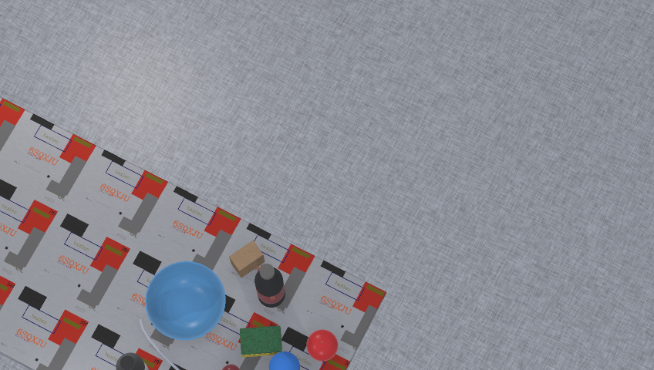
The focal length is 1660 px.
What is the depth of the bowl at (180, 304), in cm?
359.3
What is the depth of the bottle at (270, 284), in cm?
332.0
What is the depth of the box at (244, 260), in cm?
353.4
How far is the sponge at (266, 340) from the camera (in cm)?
356.9
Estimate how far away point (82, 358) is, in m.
3.590
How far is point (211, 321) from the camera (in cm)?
358.5
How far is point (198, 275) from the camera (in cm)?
360.8
